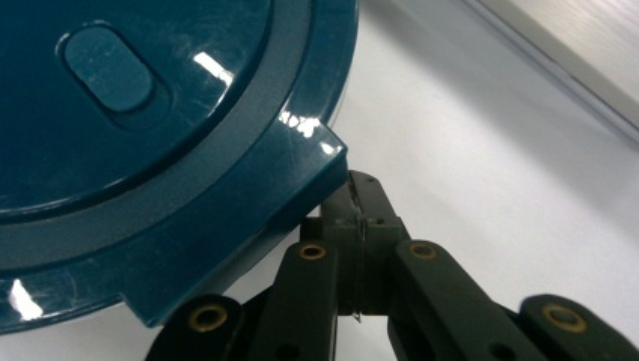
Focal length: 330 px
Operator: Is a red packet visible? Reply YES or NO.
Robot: NO
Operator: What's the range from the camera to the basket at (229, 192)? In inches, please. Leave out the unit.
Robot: not in the image
